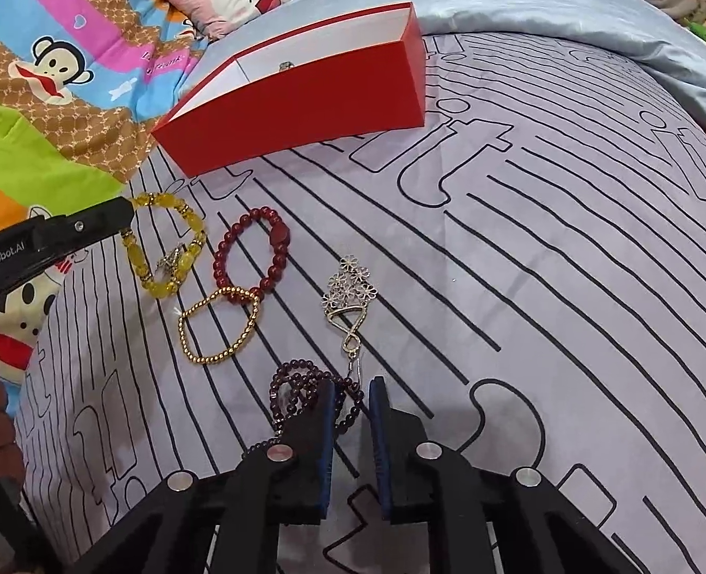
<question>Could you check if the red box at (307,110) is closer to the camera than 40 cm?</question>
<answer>yes</answer>
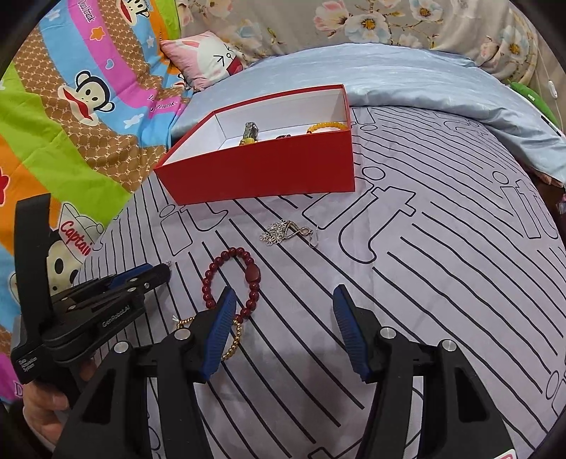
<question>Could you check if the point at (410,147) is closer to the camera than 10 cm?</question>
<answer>no</answer>
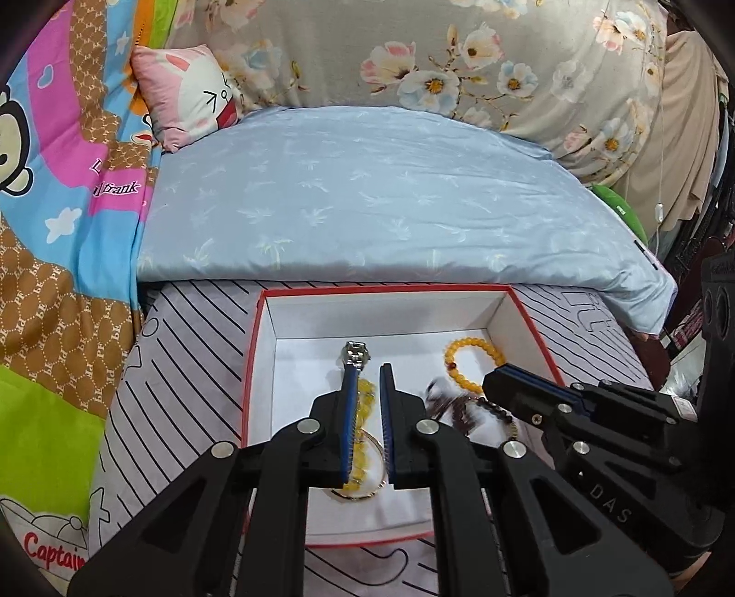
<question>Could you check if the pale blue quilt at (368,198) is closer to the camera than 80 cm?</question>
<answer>yes</answer>
